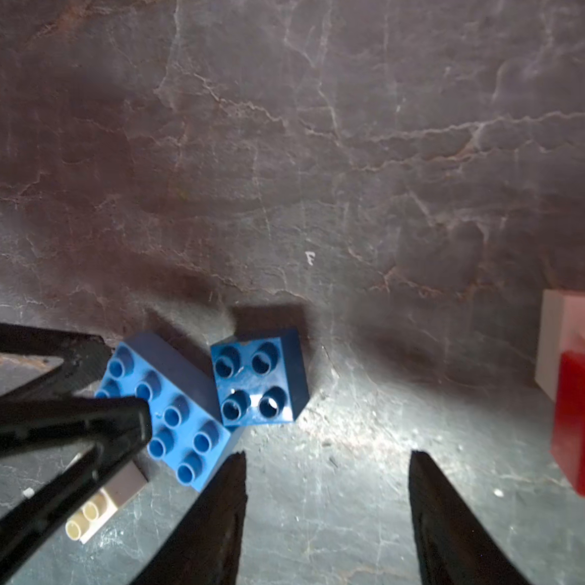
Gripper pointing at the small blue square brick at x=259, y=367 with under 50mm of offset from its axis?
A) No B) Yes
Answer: B)
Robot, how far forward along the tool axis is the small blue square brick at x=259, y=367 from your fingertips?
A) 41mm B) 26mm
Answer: A)
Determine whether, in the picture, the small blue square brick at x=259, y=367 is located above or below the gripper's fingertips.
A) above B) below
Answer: A)
